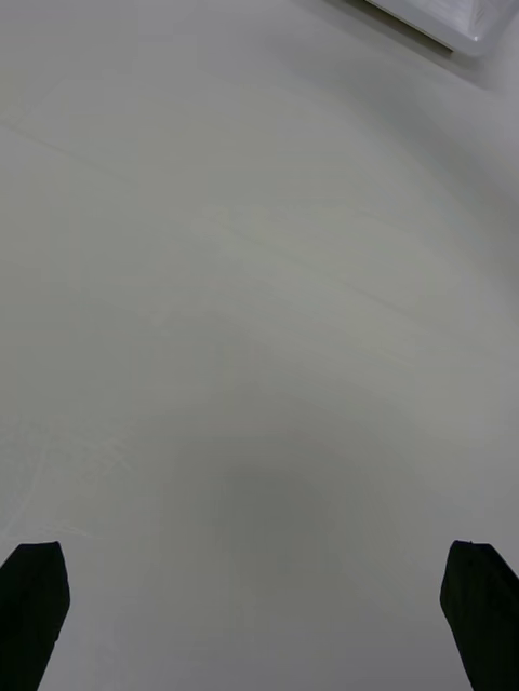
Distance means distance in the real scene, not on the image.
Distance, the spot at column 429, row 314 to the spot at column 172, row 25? 42.9 centimetres
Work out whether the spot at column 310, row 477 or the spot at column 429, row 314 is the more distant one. the spot at column 429, row 314
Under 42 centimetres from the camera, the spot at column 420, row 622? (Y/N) Y
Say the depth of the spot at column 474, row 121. 57.5 centimetres
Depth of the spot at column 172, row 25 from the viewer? 47.4 centimetres
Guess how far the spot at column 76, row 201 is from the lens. 35.1 centimetres
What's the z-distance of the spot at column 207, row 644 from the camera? 25.7 centimetres
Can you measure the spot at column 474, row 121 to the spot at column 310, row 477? 54.7 centimetres
